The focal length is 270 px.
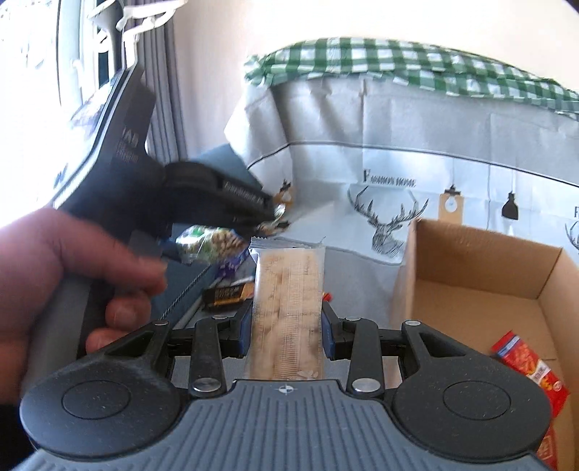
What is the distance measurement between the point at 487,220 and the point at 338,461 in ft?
2.134

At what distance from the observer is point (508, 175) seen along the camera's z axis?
46.3cm

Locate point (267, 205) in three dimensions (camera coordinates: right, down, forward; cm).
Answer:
(-1.3, -2.6, 18.8)

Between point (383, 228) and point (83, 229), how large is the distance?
56.4cm

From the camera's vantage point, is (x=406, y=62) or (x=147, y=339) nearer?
(x=147, y=339)

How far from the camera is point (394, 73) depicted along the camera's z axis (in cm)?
48.1

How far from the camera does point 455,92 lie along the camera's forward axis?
1.455ft

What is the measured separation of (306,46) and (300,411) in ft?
2.331

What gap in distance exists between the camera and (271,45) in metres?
0.686

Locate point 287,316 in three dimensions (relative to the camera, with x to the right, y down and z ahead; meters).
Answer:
(0.001, 0.034, 0.121)

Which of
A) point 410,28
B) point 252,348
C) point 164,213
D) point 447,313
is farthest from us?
point 410,28

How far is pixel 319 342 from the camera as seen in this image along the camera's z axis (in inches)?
4.49

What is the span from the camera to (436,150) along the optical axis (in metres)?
0.518

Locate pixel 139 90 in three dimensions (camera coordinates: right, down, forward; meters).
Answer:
(-0.085, -0.088, 0.121)

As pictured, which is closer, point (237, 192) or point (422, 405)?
point (422, 405)

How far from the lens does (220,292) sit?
0.402m

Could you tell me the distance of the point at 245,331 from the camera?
0.344ft

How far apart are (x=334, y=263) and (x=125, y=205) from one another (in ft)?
1.262

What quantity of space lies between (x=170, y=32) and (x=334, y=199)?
86.9cm

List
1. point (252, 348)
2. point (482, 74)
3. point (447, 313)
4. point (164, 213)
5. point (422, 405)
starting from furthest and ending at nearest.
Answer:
1. point (482, 74)
2. point (447, 313)
3. point (164, 213)
4. point (252, 348)
5. point (422, 405)

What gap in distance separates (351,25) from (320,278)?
2.633ft

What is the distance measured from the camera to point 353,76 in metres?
0.527
